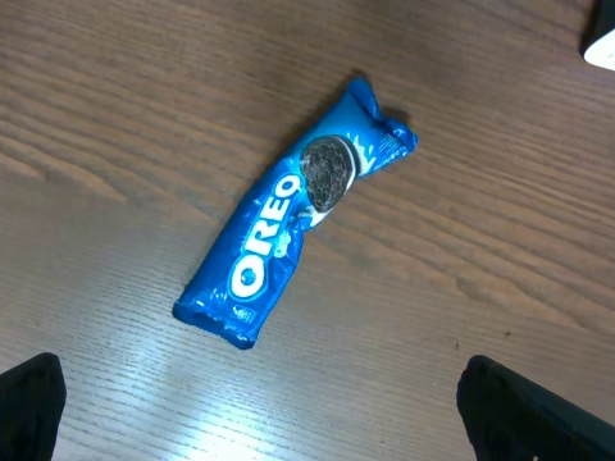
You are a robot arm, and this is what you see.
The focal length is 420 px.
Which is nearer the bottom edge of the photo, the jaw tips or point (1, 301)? The jaw tips.
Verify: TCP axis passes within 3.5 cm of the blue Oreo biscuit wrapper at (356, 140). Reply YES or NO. NO.
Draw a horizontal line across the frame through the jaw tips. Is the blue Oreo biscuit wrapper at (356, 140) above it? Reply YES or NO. YES.
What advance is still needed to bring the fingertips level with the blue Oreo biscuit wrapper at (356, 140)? About 189 mm.
